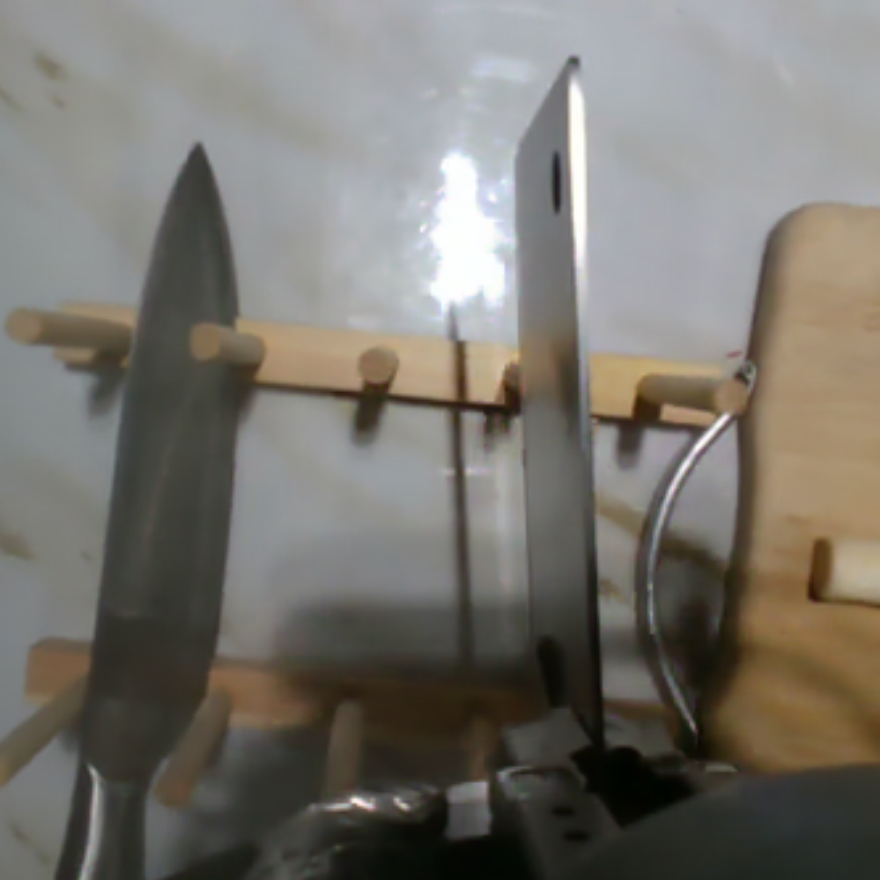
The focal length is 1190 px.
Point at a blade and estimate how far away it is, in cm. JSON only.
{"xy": [173, 490], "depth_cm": 36.7}
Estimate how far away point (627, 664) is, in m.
0.401
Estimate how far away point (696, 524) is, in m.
0.397
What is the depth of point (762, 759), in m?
0.386
